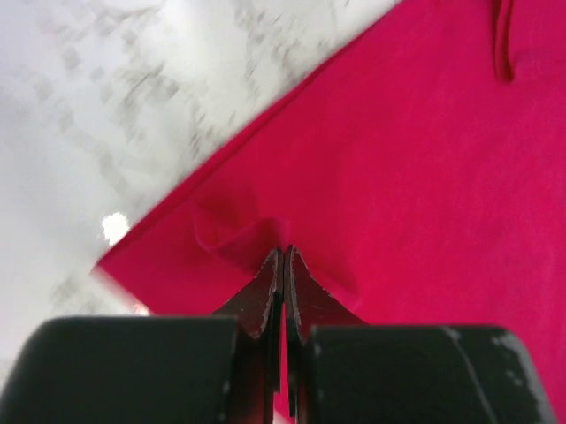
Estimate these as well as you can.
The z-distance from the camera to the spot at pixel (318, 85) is 167 mm.
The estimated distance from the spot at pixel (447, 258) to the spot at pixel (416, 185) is 52 mm.
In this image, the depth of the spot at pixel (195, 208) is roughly 163 mm.
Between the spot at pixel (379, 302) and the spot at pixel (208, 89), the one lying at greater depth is the spot at pixel (379, 302).
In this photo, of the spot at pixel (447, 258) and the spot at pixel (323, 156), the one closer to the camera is the spot at pixel (323, 156).
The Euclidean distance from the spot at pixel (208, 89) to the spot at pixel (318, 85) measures 52 mm.
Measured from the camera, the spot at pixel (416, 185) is 193 mm away.
